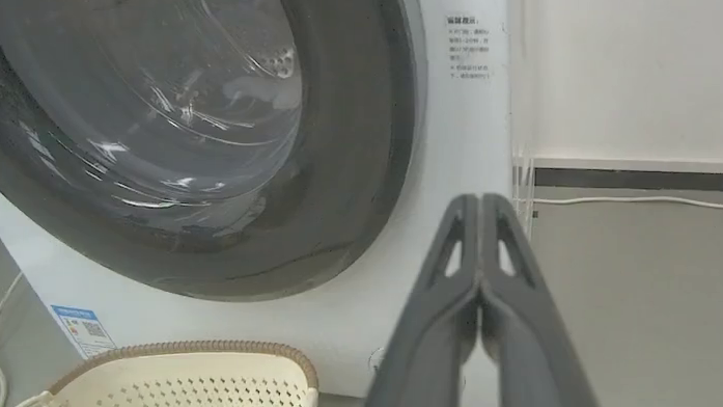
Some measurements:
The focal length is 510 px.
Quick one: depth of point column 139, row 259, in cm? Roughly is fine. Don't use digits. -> Fifty-six centimetres.
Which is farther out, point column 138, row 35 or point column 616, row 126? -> Point column 616, row 126.
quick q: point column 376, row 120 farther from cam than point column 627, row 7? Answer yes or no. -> No.
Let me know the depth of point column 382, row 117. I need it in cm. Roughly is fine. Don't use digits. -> Thirty-five centimetres.
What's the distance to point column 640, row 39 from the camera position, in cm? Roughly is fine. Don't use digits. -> Seventy-eight centimetres.
